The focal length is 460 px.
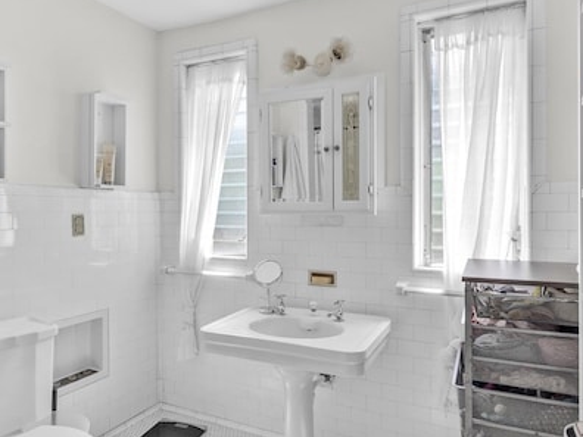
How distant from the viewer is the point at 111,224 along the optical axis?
2762 mm

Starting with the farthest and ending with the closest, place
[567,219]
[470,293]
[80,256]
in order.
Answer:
1. [80,256]
2. [567,219]
3. [470,293]

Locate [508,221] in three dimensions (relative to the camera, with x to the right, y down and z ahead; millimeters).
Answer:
(1010, 13, 2217)

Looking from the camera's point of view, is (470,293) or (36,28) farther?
(36,28)

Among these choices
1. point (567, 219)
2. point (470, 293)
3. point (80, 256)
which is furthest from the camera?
point (80, 256)

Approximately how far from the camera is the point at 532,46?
2199 millimetres

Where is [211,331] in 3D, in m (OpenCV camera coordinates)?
(-0.39, 0.54, 2.22)

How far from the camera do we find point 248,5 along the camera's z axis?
8.89 ft

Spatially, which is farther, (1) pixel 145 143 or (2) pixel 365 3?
(1) pixel 145 143

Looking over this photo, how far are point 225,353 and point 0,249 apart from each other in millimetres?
1181

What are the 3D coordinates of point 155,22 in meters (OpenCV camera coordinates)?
(-0.89, -1.27, 2.96)

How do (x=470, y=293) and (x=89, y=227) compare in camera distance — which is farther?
(x=89, y=227)

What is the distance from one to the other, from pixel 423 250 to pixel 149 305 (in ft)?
5.89

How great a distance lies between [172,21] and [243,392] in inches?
94.1

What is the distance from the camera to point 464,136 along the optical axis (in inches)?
90.4

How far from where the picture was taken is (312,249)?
8.78 ft

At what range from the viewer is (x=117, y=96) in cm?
276

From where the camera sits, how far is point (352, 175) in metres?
2.40

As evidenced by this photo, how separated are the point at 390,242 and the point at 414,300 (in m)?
0.33

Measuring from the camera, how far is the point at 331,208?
2.44 m

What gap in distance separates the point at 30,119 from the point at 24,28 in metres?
0.46

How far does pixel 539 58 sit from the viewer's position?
7.18ft

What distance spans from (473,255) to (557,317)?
699mm
